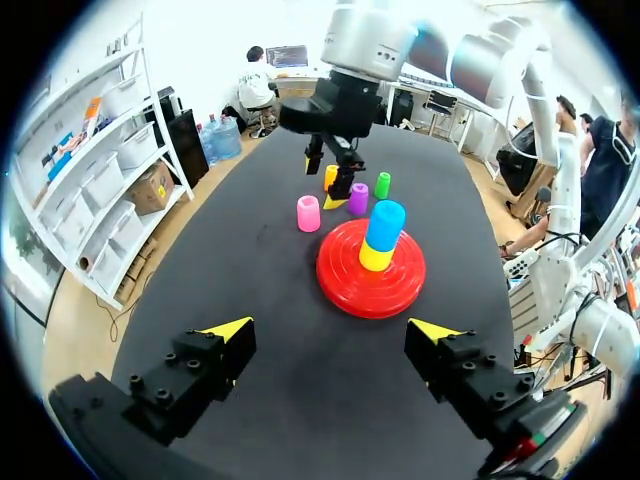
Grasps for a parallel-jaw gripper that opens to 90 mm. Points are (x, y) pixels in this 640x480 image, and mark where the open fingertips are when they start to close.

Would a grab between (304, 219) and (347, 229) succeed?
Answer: No

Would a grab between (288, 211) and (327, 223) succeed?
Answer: Yes

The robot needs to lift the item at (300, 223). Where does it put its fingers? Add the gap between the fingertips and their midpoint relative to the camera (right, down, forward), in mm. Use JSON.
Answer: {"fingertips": [[291, 216], [325, 215]], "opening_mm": 58, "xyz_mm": [-36, -49, 359]}

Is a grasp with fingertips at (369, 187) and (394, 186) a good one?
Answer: Yes

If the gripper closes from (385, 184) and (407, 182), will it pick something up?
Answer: No

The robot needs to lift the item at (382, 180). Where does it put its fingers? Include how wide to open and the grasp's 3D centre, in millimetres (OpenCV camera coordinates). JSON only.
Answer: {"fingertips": [[371, 184], [392, 190]], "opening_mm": 46, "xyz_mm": [109, -119, 421]}

